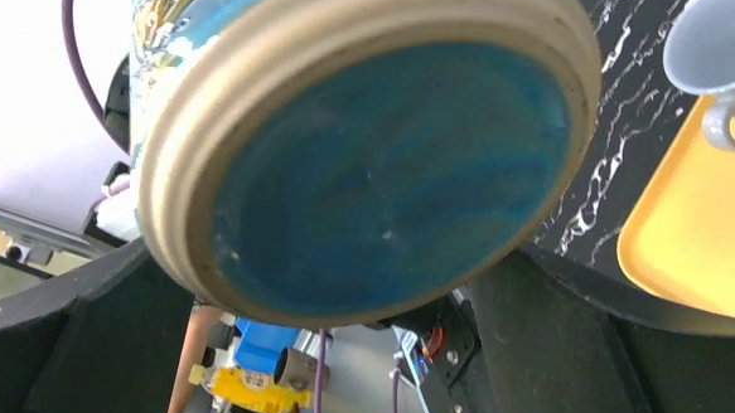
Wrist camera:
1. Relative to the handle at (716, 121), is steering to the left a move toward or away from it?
away from
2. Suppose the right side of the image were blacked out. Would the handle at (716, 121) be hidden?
yes
